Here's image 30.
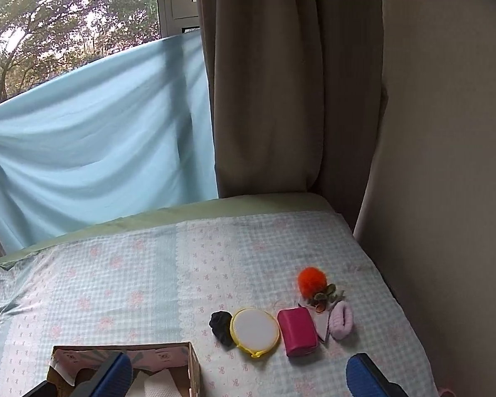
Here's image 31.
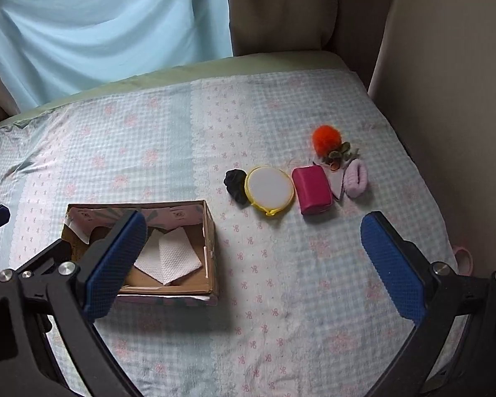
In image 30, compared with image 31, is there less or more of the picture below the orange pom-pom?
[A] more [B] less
B
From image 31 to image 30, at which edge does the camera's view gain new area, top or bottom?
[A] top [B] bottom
A
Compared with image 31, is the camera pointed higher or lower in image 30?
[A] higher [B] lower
A
